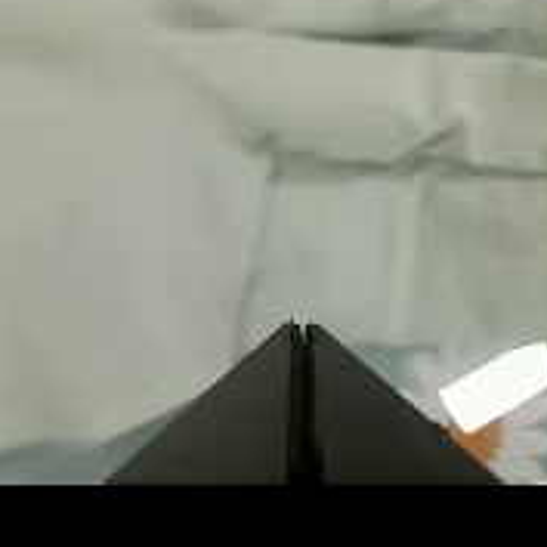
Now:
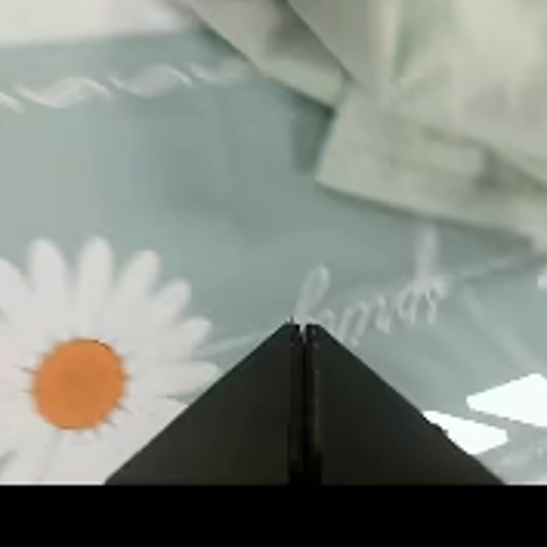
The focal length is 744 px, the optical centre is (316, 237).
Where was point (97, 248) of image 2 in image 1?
out of view
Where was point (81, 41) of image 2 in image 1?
out of view
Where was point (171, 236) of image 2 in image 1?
out of view
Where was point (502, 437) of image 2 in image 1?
out of view
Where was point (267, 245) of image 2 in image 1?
out of view
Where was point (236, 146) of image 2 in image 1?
out of view
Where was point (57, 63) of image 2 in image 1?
out of view
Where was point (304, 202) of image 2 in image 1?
out of view
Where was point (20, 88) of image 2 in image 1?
out of view
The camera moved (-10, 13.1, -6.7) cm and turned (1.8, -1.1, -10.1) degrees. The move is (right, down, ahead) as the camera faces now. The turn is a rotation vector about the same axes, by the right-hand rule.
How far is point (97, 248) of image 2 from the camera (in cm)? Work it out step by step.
Match in image 1: out of view, so can't triangulate
Depth by eye ≈ 29.7 cm
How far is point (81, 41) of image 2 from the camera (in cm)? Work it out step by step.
Match in image 1: out of view, so can't triangulate
Depth by eye ≈ 28.3 cm
